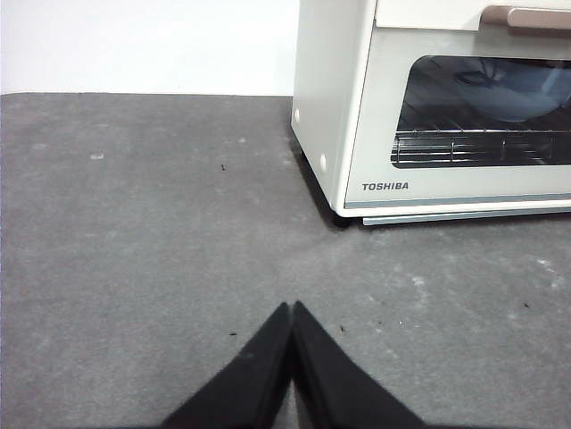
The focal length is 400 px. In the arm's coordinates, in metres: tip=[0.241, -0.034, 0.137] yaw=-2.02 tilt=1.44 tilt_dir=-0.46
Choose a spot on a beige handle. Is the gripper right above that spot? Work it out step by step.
Beige handle: at (532, 18)
Spot straight below the gripper: below the image
Error right in the image ≈ 0.148 m
Error up in the image ≈ 0.187 m
Image right, in the arm's axes = (cos(yaw), sin(yaw)) = (cos(-2.02), sin(-2.02)) = (-0.434, -0.901)
Image up, in the arm's axes = (-sin(yaw), cos(yaw)) = (0.901, -0.434)
Move = error right × image right + error up × image up = 0.148 × (-0.434, -0.901) + 0.187 × (0.901, -0.434) = (0.104, -0.215) m
Goal = tip + move = (0.241, -0.034) + (0.104, -0.215) = (0.345, -0.249) m
Length of the move = √(0.104² + (-0.215)²) = 0.239 m
Lined up (within 0.02 m)? 0.239 ≥ 0.02, so no
